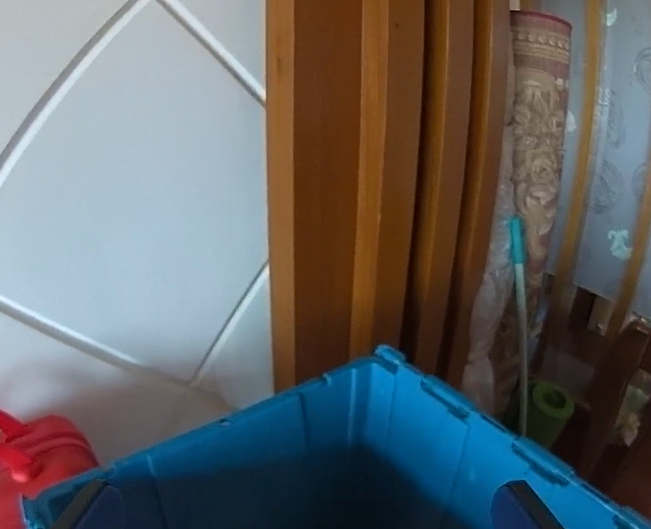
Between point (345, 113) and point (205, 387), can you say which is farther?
point (205, 387)

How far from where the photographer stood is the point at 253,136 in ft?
2.109

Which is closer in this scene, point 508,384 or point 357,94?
point 357,94

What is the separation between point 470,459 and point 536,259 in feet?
2.585

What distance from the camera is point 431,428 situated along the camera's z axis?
1.416 feet

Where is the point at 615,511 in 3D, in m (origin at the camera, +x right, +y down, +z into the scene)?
(0.243, 0.187, 0.269)

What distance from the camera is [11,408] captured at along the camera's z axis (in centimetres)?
47.1

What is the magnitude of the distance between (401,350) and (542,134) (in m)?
0.610

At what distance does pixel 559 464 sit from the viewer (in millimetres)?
321

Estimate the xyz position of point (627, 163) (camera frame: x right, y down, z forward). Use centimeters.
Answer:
(83.7, -32.6, 103.7)

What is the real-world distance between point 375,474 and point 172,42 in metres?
0.607

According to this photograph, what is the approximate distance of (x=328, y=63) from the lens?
549mm

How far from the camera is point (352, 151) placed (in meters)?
0.627

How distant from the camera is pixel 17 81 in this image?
39.3 cm

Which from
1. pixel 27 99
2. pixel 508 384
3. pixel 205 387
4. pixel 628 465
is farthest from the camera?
pixel 508 384

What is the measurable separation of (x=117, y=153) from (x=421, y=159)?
1.520ft

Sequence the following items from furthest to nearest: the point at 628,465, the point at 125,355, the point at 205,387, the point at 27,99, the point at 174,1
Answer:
the point at 628,465
the point at 205,387
the point at 125,355
the point at 174,1
the point at 27,99

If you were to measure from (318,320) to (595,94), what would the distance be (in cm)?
102.0

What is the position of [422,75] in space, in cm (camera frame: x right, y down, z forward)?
(14.1, -28.2, 61.1)

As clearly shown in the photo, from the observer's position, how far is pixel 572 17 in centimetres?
100.8

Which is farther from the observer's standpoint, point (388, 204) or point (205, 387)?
point (205, 387)

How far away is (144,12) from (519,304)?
3.217 ft

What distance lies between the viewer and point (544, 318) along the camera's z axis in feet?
4.228
